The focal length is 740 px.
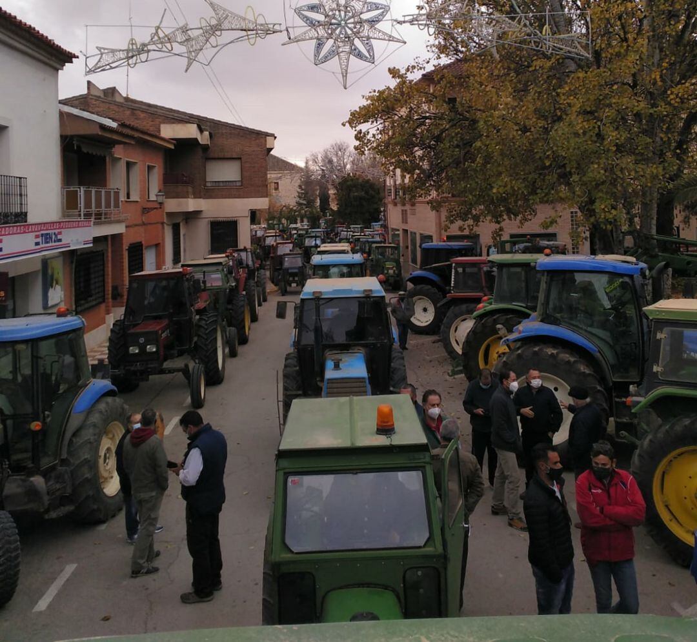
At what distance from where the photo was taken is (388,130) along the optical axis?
19.0 metres

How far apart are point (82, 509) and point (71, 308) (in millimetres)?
11131

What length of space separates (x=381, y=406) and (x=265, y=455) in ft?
17.7

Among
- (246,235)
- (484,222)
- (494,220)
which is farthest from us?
(246,235)

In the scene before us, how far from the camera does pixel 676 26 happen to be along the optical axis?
1591 centimetres

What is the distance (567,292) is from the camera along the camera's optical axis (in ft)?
31.0

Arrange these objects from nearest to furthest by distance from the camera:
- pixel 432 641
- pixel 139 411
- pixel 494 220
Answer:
1. pixel 432 641
2. pixel 139 411
3. pixel 494 220

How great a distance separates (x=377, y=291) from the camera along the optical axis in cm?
982

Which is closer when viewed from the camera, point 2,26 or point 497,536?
point 497,536

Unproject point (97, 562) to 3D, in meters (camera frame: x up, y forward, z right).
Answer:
(-2.31, 7.02, -2.39)

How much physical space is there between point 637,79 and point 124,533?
13826 mm

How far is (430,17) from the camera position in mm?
13594

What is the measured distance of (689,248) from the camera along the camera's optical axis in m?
18.8

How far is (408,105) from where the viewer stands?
18.8 meters

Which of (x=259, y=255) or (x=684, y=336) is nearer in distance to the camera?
(x=684, y=336)

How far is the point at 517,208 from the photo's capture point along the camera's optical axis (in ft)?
58.9

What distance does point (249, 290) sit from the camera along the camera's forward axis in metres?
21.7

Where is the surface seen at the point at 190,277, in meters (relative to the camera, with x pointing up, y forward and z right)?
(0.82, 14.01, -3.01)

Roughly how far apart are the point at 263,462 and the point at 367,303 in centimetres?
252

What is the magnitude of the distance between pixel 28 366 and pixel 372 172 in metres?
65.5

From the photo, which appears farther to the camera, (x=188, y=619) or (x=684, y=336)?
(x=684, y=336)

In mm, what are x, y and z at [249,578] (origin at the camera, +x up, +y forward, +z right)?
(-2325, 6648, -894)

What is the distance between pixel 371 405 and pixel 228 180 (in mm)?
31642
